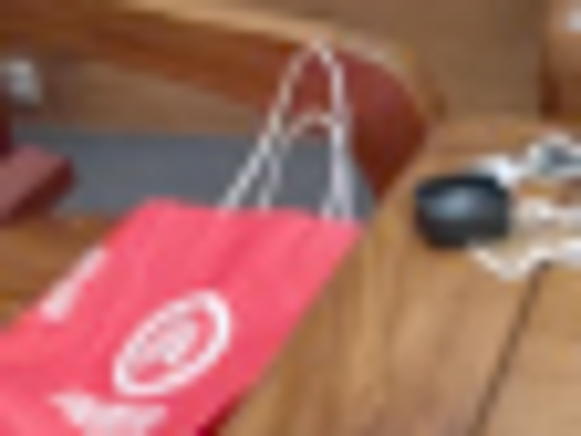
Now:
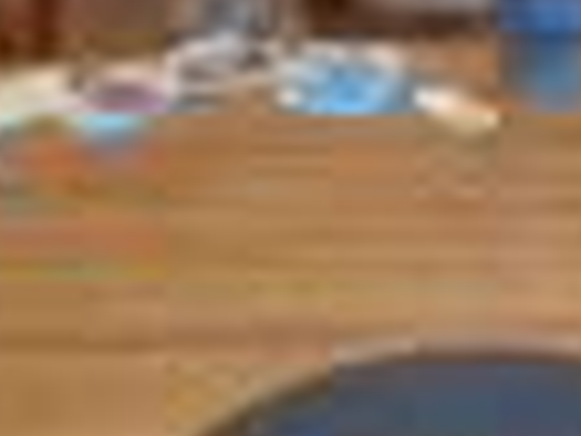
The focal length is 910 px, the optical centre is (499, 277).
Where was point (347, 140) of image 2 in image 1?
out of view
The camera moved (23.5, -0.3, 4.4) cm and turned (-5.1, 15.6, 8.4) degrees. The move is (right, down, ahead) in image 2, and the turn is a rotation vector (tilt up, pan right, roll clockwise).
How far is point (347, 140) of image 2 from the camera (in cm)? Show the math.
Match in image 1: out of view, so can't triangulate
Depth by eye ≈ 37.2 cm
